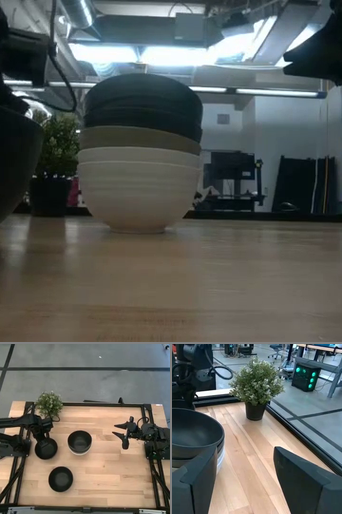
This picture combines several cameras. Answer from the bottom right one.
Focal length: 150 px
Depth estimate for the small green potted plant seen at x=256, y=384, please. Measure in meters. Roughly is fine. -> 0.5
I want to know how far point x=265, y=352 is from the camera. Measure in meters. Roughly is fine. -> 5.7
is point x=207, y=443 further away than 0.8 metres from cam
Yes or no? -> no
